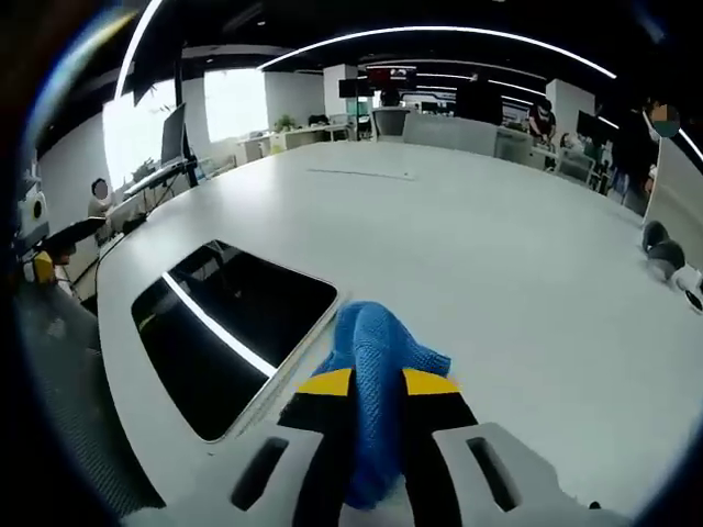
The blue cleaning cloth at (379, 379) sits 9.5 cm from the camera.
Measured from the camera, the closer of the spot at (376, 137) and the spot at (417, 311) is the spot at (417, 311).
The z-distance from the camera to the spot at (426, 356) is 11.5 cm.
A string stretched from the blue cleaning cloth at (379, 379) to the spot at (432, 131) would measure 112.8 cm.
